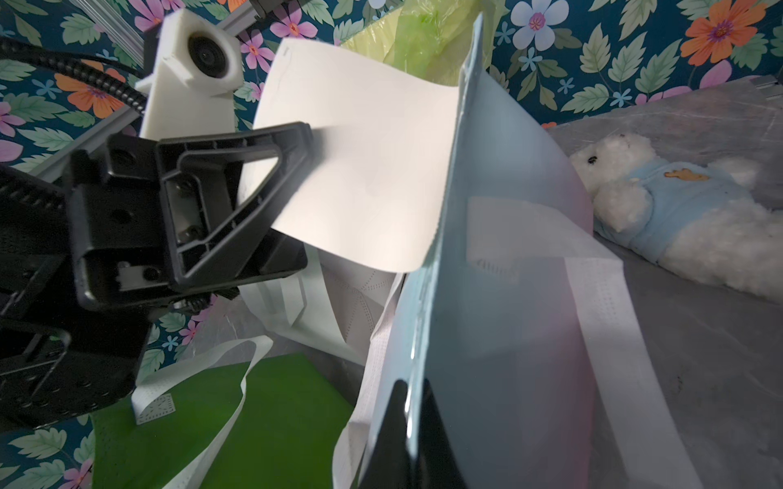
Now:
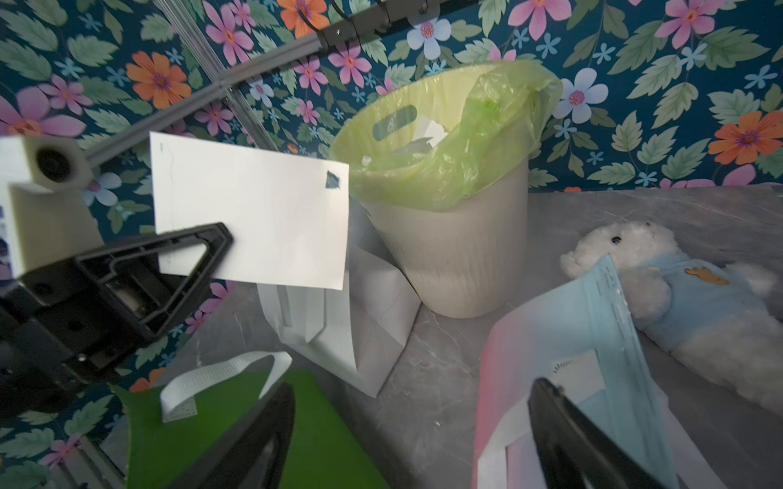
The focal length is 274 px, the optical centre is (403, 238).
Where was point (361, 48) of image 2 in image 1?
[302, 10]
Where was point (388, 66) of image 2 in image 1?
[335, 26]
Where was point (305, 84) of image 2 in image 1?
[253, 65]
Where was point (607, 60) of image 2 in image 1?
out of view
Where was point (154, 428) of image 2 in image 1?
[127, 433]
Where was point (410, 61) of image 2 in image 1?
[357, 15]
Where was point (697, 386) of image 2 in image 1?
[689, 292]
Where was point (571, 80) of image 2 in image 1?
[528, 2]
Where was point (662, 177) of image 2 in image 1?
[637, 93]
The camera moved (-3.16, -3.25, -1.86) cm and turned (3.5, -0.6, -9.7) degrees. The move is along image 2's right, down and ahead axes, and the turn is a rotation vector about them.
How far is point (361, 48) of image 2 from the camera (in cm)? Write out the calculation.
Same point in image 1: (302, 10)
Lens distortion: small, but non-square pixels can throw off triangulation
Depth by eye ≈ 58.3 cm
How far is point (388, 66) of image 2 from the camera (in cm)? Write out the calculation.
Same point in image 1: (335, 26)
Lens distortion: small, but non-square pixels can throw off triangulation
Depth by eye ≈ 58.8 cm
